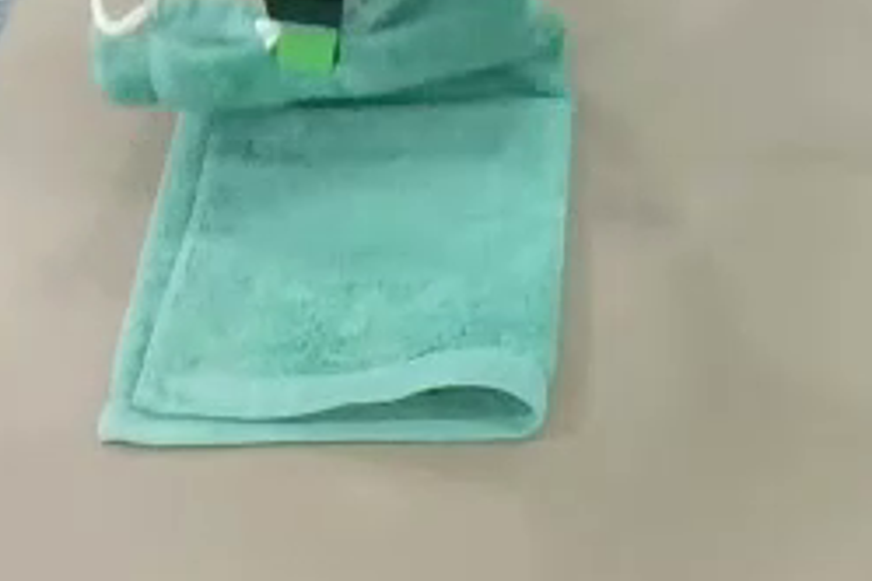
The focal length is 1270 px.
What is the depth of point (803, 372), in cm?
47.7
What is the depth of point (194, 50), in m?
0.493
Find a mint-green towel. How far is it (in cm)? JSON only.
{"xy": [348, 278], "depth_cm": 51.0}
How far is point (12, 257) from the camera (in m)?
0.527
